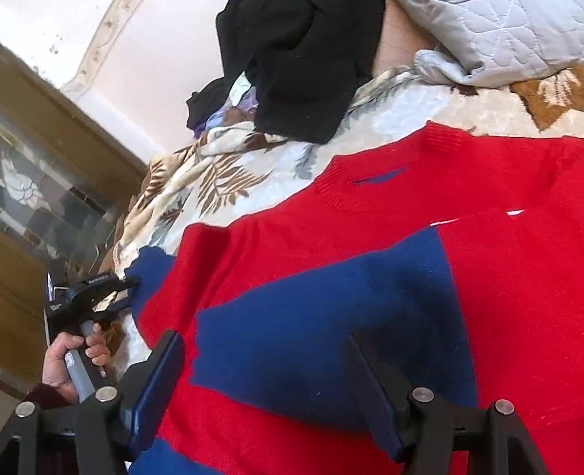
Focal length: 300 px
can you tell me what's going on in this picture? a red and navy garment is spread out on a leaf-patterned bed cover, with gripper fingers in front, some dark fabric behind it and a hand holding a similar gripper at the left.
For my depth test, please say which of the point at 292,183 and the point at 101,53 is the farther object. the point at 101,53
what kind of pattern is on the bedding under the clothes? a brown leaf pattern
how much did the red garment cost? the photo doesn't show what it cost, so i can't tell.
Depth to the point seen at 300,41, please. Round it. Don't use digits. thirty-nine centimetres
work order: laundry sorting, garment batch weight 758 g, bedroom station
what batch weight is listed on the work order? 758 g
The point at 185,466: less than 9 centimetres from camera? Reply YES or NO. NO
